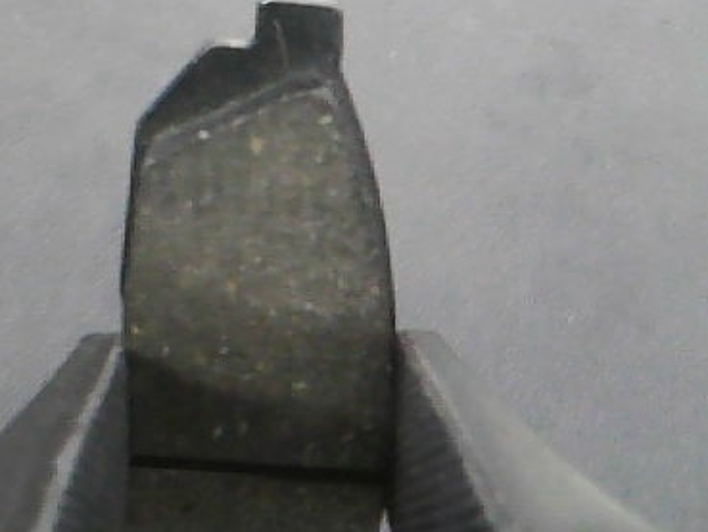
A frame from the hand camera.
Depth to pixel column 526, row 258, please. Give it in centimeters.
45 cm
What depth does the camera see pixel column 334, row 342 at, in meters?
0.12 m
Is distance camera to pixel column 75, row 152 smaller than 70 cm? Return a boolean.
true
